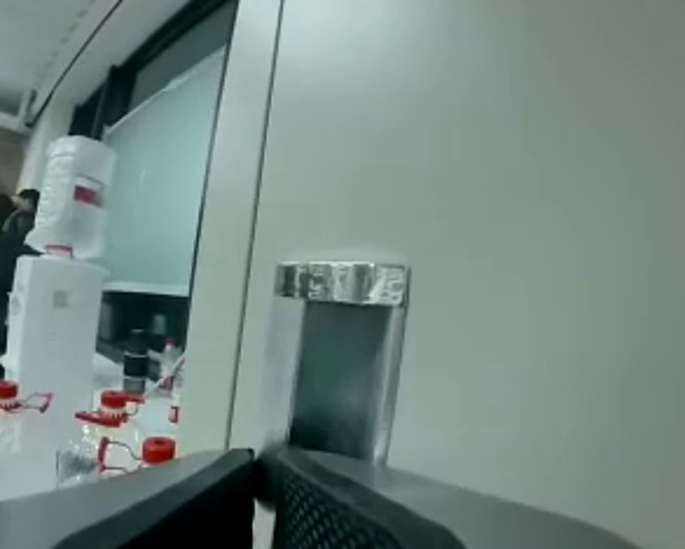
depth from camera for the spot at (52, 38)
about 201 cm
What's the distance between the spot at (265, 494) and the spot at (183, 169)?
about 167 cm
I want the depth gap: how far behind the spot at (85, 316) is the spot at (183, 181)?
about 45 cm
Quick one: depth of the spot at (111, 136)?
about 214 cm
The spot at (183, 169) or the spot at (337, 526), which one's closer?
the spot at (337, 526)
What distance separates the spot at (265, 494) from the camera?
about 10 cm
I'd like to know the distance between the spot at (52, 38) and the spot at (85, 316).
about 279 cm
